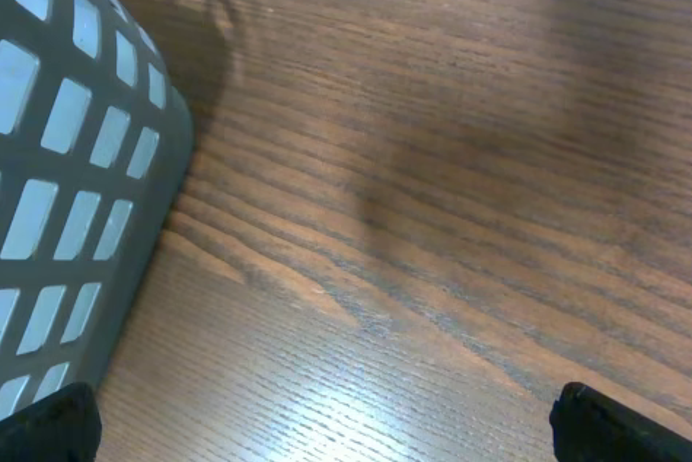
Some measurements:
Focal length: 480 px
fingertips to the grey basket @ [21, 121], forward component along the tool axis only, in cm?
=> 5.9
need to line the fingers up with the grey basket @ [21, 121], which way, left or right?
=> left
